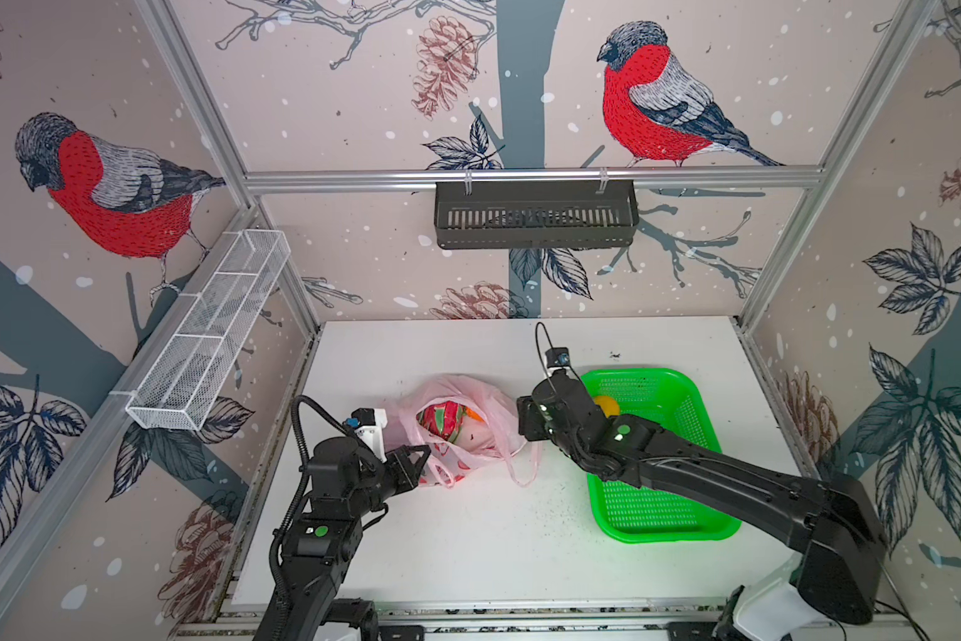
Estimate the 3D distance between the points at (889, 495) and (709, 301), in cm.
60.4
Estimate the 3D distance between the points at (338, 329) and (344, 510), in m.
0.765
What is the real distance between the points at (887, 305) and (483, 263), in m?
0.832
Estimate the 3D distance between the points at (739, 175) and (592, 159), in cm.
31.0
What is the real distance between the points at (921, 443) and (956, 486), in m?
0.079
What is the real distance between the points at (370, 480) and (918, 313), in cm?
90.3
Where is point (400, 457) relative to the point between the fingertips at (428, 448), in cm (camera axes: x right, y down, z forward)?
-2.5, -0.6, -10.3
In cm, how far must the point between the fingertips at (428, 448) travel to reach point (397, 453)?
10.9
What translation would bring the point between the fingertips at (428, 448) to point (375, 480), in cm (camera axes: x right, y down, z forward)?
-5.7, 2.4, -12.2
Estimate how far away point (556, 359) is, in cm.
69.6
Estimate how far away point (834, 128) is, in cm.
90.3
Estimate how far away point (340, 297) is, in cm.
123.5
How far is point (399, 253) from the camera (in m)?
1.134
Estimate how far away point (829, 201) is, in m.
0.983
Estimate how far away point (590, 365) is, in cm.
118.4
